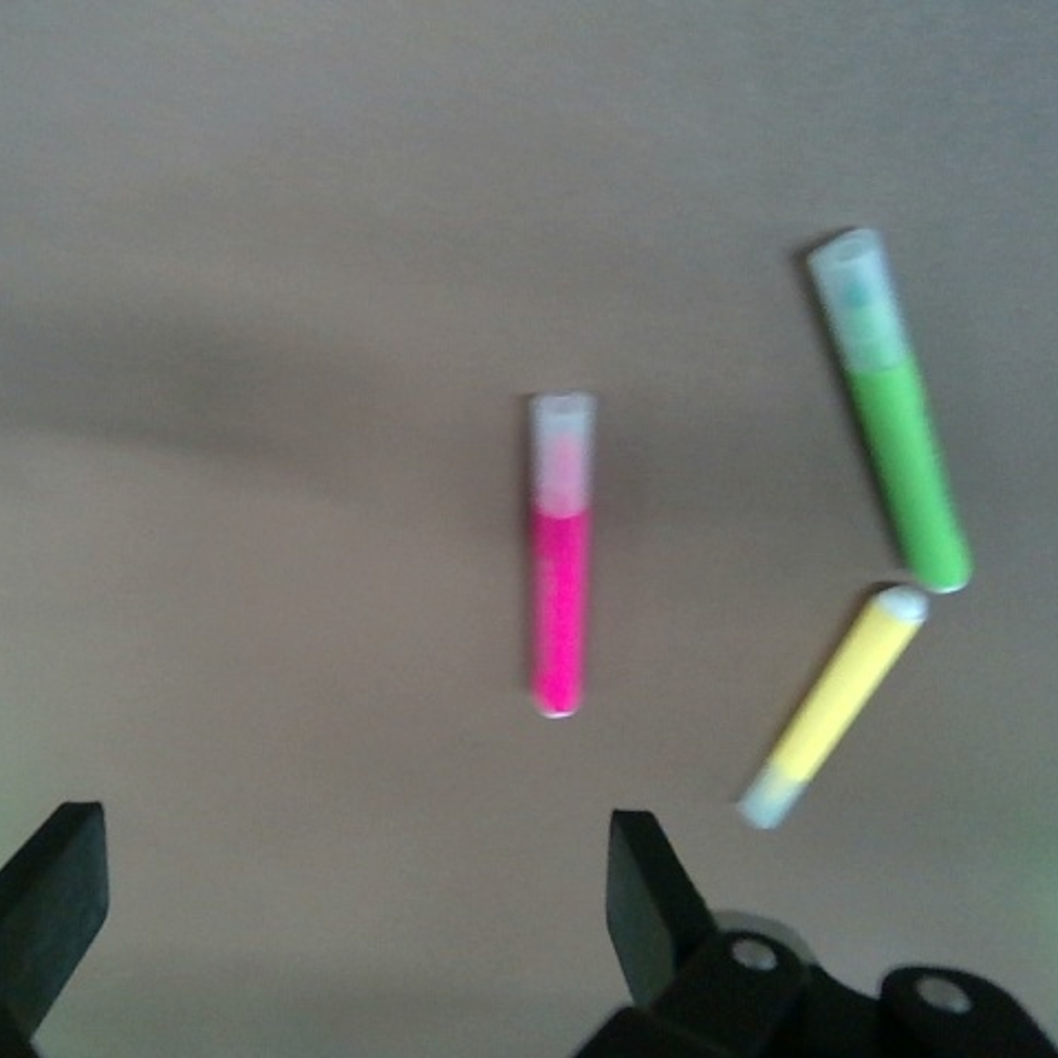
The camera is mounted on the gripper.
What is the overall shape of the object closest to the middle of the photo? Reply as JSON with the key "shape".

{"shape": "long, thin cylinder"}

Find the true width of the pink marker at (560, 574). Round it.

I'd estimate 2 centimetres.

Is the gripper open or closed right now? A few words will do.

it's open

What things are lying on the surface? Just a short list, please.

pink, green and yellow markers

